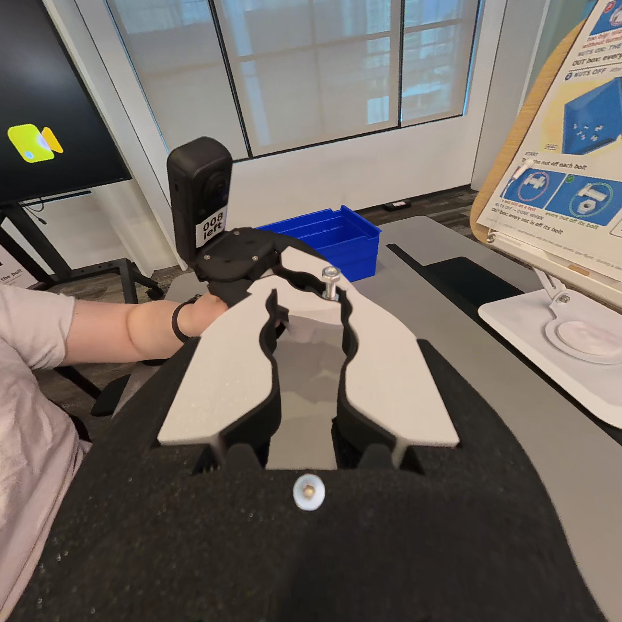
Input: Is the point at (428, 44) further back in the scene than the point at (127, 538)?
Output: yep
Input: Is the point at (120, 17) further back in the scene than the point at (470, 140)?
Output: nope
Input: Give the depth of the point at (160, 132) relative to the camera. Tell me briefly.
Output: About 226 cm from the camera.
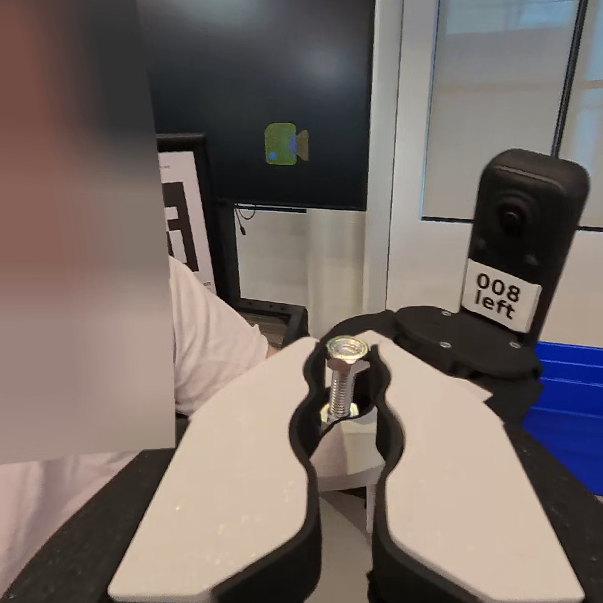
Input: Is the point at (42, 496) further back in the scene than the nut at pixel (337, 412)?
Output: yep
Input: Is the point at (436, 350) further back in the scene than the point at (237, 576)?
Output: yep
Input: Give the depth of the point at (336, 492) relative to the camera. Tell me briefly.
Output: About 47 cm from the camera.
